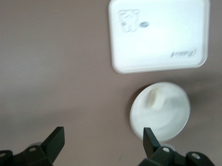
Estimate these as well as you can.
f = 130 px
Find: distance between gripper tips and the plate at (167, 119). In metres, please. 0.352
